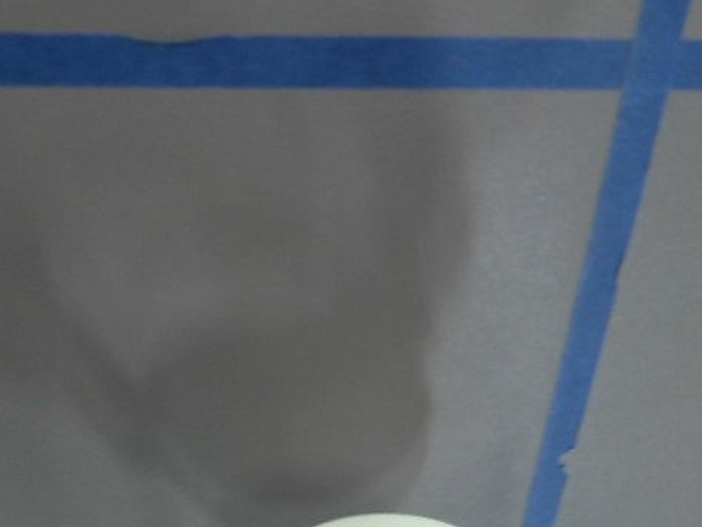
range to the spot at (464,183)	17.3 cm.
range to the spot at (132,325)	18.9 cm.
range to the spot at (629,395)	20.2 cm.
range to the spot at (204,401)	20.0 cm.
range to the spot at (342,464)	21.1 cm.
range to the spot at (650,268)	18.4 cm.
